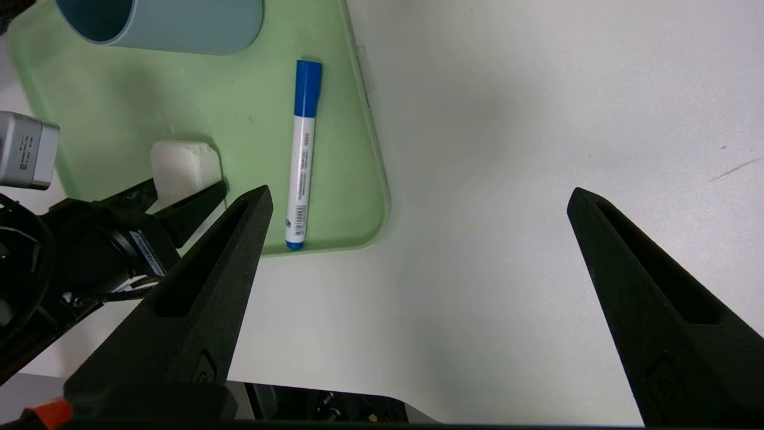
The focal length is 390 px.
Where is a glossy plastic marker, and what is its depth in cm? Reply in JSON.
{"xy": [301, 156], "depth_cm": 28.8}
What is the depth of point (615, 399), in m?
0.261
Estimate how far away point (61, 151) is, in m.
0.424
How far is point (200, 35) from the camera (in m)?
0.241
